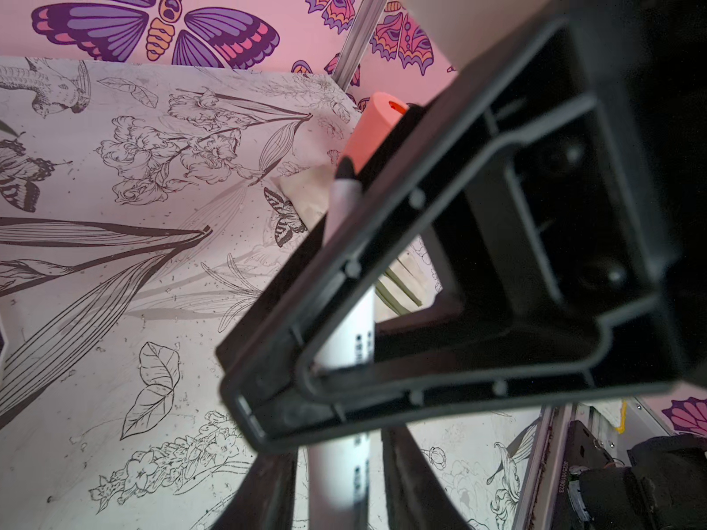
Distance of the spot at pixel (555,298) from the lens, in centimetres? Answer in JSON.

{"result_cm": 5.9}

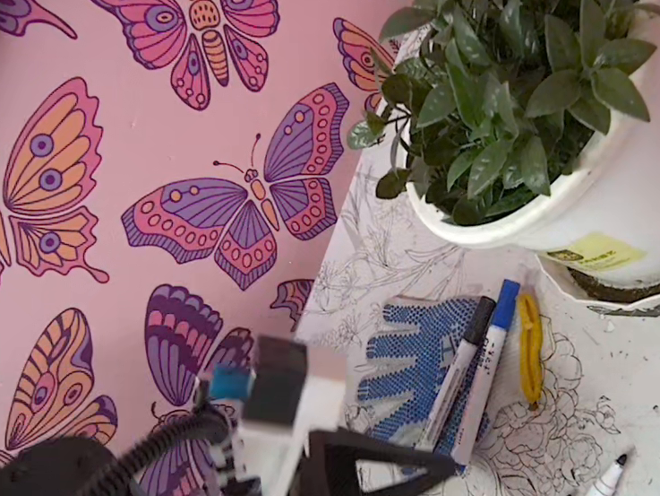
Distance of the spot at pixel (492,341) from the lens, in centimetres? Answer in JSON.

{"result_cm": 42.6}

